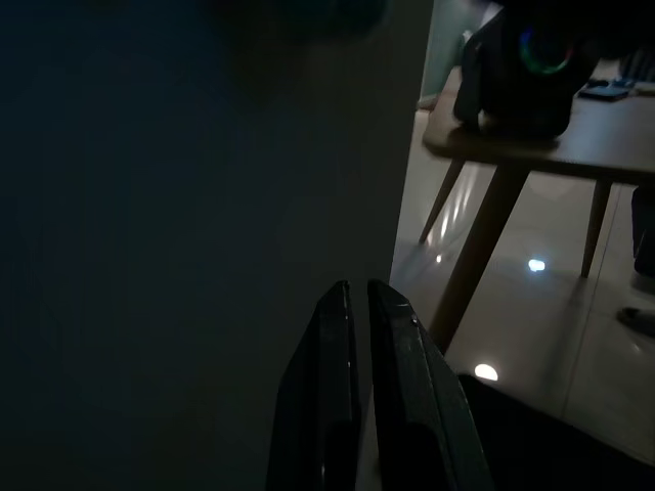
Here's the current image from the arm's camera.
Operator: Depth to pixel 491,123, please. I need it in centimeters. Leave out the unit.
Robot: 55.5
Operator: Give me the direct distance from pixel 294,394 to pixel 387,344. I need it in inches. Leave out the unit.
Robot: 0.8
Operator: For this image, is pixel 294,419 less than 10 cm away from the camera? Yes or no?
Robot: yes
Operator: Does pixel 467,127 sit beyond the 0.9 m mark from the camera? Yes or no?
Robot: no
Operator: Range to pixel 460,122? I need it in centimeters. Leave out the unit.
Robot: 59.7
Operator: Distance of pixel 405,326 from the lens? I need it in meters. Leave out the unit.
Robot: 0.087
